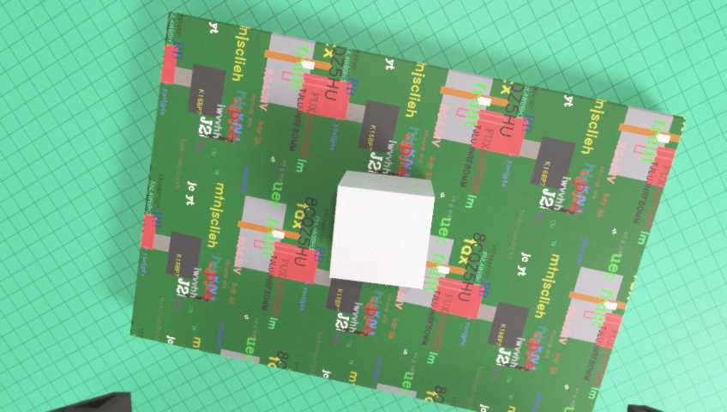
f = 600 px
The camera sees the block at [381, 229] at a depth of 25.4 centimeters.
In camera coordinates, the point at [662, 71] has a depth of 29.0 centimeters.
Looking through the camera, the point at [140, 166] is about 31.8 centimeters away.
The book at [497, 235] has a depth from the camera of 29.2 centimeters.
